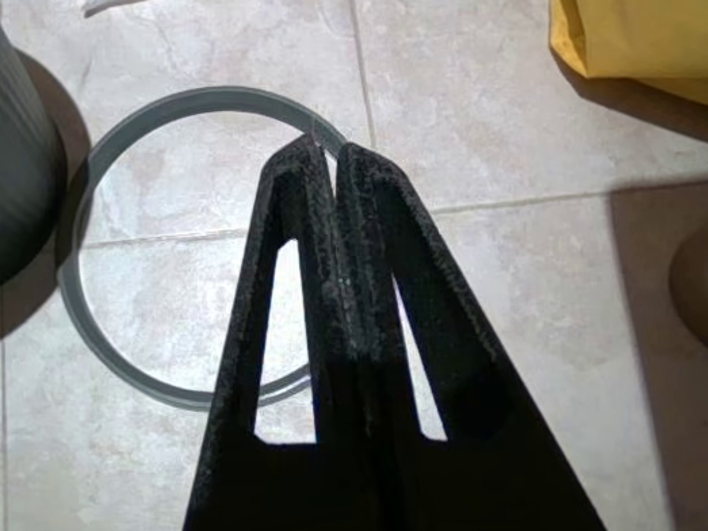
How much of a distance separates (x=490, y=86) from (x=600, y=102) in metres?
0.090

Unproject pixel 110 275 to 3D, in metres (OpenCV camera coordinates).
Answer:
(-0.194, 0.008, 0.679)

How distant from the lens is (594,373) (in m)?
0.686

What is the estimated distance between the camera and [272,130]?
0.713m

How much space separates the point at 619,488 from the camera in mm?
669

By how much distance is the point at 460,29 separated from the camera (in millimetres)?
737

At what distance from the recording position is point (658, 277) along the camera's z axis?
70.5cm

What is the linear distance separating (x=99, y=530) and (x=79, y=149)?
0.297 m

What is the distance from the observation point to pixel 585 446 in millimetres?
674

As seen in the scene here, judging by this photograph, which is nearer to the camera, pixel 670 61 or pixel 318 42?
pixel 670 61

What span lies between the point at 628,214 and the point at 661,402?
0.146 m

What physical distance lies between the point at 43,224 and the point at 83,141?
0.277ft

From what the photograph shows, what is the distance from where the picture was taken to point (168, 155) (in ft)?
2.299

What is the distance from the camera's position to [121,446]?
0.652m

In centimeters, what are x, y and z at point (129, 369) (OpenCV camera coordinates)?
(-17.4, 8.0, 66.4)

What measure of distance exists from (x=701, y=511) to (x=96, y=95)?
56.3 centimetres

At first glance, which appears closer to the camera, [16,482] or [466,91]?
[16,482]

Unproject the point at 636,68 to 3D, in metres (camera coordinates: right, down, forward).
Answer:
(0.206, -0.146, 0.658)

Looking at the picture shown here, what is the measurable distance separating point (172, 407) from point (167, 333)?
0.183 ft

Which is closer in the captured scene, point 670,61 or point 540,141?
point 670,61

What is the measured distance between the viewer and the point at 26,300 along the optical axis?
67.1 centimetres
